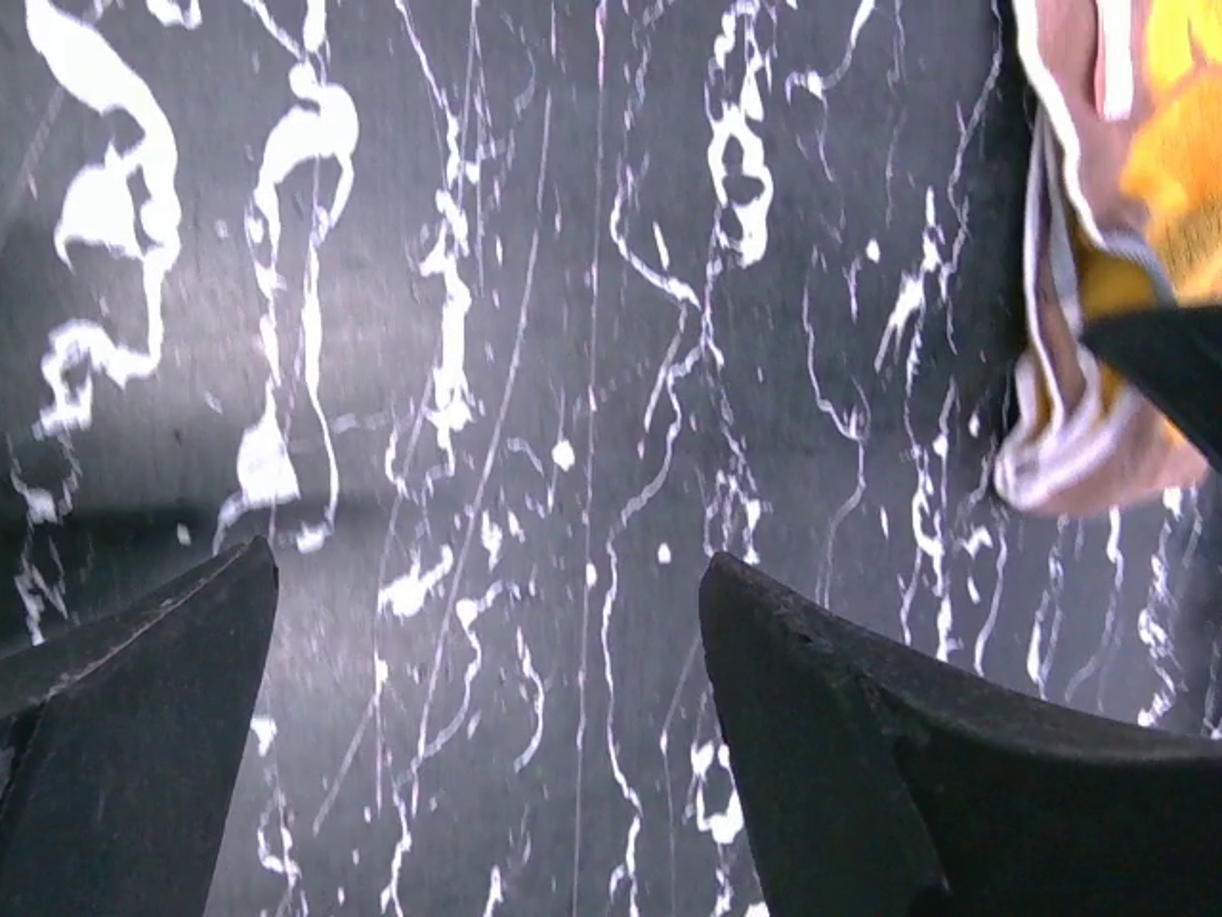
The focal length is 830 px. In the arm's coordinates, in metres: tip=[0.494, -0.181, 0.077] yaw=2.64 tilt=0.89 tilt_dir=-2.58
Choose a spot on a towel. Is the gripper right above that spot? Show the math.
Towel: at (1163, 77)
Where the gripper would land: (364, 519)
Offset right in the image ≈ 0.298 m
Offset up in the image ≈ 0.141 m
Image right, in the arm's axes = (cos(yaw), sin(yaw)) = (cos(2.64), sin(2.64)) = (-0.877, 0.481)
Image up, in the arm's axes = (-sin(yaw), cos(yaw)) = (-0.481, -0.877)
Move = offset right × image right + offset up × image up = 0.298 × (-0.877, 0.481) + 0.141 × (-0.481, -0.877) = (-0.329, 0.020) m
Goal = tip + move = (0.494, -0.181) + (-0.329, 0.020) = (0.165, -0.161) m
Distance to move = √((-0.329)² + 0.020²) = 0.330 m
Lined up (within 0.02 m)? 0.330 ≥ 0.02, so no
